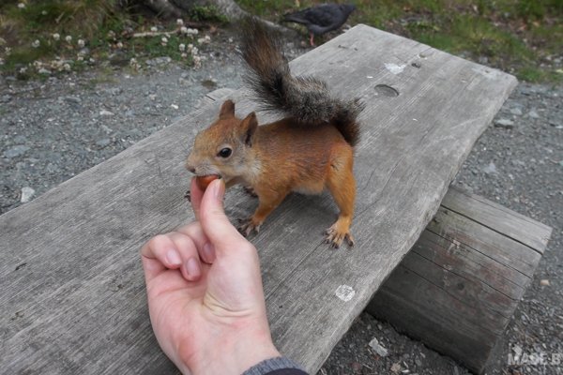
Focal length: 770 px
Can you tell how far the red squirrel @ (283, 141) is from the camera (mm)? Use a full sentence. The distance between the camera and the red squirrel @ (283, 141) comes out to 756 mm.
